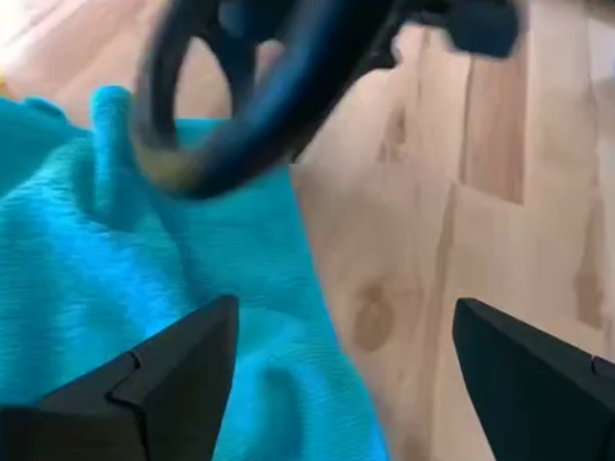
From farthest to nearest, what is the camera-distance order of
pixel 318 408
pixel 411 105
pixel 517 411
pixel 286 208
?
pixel 411 105
pixel 286 208
pixel 318 408
pixel 517 411

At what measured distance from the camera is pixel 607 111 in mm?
323

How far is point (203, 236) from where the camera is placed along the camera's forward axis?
0.208 metres

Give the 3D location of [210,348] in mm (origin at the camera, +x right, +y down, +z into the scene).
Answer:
(-17, 21, 82)

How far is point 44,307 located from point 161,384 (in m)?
0.138

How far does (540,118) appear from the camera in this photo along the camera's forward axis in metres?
0.304

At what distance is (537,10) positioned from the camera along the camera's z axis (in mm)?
389

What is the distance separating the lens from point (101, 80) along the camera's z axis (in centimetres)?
25.4

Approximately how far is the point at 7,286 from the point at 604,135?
0.355 m

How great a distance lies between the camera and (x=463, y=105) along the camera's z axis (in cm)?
29.7

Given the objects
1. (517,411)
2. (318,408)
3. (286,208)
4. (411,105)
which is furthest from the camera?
(411,105)

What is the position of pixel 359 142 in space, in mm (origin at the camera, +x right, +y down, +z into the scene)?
(30, -51, 262)

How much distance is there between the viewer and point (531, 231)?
0.246 m

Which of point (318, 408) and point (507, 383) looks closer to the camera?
point (507, 383)

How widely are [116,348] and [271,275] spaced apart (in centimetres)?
6.9

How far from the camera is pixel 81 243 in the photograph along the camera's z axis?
183 millimetres

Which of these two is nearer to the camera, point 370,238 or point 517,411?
point 517,411

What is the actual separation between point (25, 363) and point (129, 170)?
0.292 feet

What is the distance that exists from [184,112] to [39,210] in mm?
96

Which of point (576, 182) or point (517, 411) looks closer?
point (517, 411)

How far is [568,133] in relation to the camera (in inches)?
11.83

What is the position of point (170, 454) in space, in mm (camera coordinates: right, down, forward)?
(-20, 33, 65)

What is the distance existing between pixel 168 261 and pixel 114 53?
149 mm
